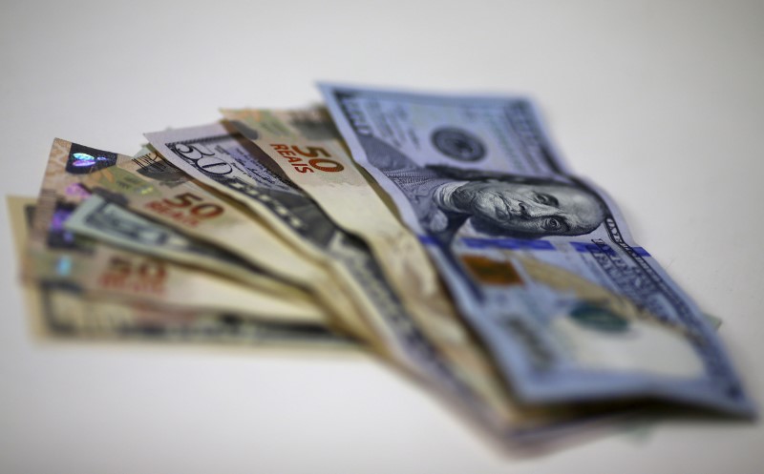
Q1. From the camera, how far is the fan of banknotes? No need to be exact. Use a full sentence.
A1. Relative to the camera, the fan of banknotes sits at a depth of 31 cm.

